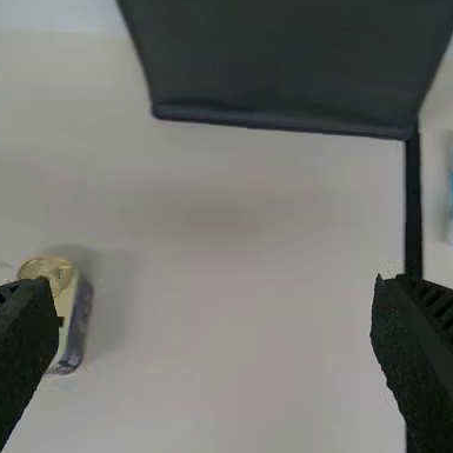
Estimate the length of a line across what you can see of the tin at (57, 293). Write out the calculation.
Physical size ~ 10.4 cm
Edges: (46, 255), (79, 363)
Apparent size = sqrt((79 - 46)**2 + (363 - 255)**2) = 113 px
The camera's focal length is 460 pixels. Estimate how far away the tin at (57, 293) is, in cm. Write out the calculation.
Depth = focal length * physical size / apparent size = 460 * 10.4 / 113 = 42.3 cm
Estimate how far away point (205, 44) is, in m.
0.440
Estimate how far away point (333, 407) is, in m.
0.408
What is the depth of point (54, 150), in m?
0.525
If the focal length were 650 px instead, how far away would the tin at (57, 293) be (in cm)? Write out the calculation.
Depth = focal length * physical size / apparent size = 650 * 10.4 / 113 = 59.8 cm
